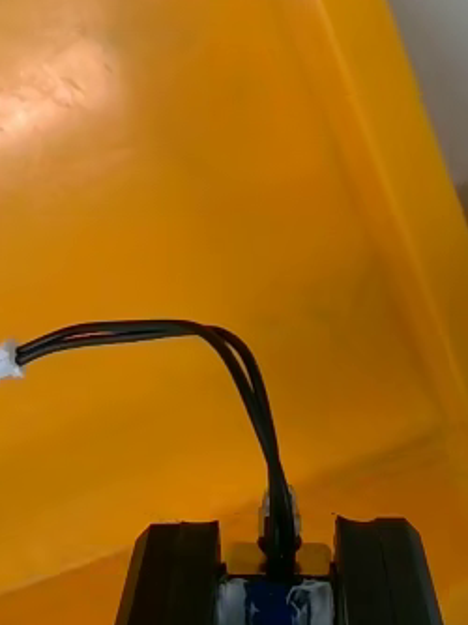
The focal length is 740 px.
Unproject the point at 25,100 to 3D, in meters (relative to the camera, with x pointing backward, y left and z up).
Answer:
(-0.231, 0.066, 0.067)

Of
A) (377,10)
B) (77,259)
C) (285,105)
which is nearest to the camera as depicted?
(377,10)

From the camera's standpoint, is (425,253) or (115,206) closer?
(425,253)

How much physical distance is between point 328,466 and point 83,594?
0.097m

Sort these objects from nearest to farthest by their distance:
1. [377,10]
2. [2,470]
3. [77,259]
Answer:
[377,10] < [77,259] < [2,470]

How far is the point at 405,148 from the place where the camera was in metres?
0.168

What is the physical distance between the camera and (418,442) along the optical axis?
0.266m

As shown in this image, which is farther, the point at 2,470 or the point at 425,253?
the point at 2,470

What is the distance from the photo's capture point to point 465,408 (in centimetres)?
19.2

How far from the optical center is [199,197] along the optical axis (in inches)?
9.43

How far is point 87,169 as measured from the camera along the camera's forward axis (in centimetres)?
23.8

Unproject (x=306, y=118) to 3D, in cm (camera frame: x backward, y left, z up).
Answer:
(-22.9, -2.3, 6.2)

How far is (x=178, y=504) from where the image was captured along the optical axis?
0.916 ft

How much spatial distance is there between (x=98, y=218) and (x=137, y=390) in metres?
0.062

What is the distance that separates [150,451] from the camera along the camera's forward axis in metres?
0.272

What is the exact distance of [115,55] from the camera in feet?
0.737

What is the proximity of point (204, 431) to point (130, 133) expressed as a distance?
0.351 feet

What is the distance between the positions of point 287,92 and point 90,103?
6.3 centimetres

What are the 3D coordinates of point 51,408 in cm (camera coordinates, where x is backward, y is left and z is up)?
(-26.8, 6.3, -3.3)

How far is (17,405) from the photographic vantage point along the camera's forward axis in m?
0.268

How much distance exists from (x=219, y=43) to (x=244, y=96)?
0.018 meters

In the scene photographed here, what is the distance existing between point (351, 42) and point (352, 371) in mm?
130

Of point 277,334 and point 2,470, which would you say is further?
point 2,470
